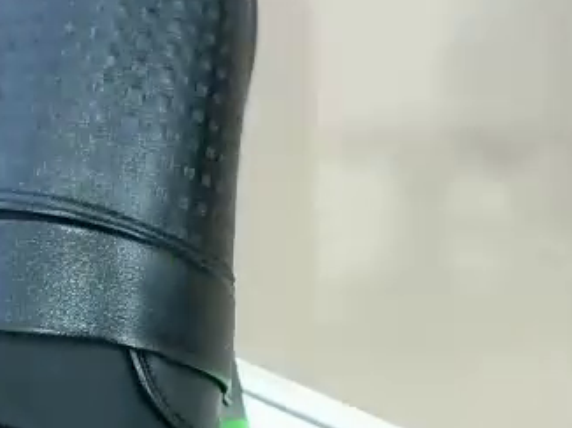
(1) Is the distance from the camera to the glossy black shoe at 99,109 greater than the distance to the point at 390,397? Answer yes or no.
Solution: no
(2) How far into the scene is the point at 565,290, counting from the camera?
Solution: About 27.0 centimetres.
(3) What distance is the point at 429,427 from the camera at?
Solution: Roughly 28.4 centimetres.
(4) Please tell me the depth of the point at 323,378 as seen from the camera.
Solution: Roughly 28.4 centimetres from the viewpoint.
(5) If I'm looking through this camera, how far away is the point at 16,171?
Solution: The depth is 10.6 centimetres.
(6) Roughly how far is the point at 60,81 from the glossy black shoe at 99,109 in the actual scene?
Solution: Somewhere around 0.9 centimetres.
